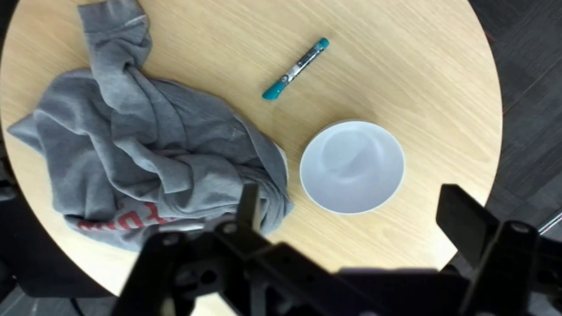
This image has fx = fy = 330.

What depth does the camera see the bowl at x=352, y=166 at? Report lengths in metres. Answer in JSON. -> {"value_m": 0.587}
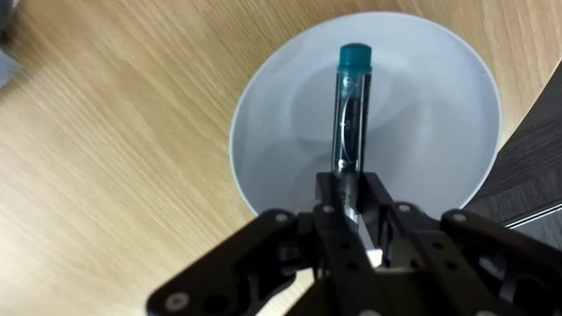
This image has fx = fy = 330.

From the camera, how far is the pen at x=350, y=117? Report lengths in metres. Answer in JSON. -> {"value_m": 0.150}
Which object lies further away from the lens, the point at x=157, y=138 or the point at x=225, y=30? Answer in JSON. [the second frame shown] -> {"value": "point at x=157, y=138"}
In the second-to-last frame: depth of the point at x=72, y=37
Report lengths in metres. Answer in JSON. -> {"value_m": 0.530}
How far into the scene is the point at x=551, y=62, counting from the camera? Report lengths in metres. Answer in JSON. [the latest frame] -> {"value_m": 0.252}
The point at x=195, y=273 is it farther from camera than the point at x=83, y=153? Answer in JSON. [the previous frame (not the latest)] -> {"value": false}
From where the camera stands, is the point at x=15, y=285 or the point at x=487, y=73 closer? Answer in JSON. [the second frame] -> {"value": "point at x=487, y=73"}
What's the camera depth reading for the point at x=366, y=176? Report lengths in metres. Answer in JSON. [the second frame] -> {"value_m": 0.163}
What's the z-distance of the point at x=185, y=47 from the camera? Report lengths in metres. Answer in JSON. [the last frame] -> {"value_m": 0.240}
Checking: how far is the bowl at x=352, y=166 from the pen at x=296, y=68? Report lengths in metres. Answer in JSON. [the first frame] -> {"value_m": 0.200}
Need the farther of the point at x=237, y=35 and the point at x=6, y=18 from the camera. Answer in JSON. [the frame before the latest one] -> {"value": "point at x=6, y=18"}
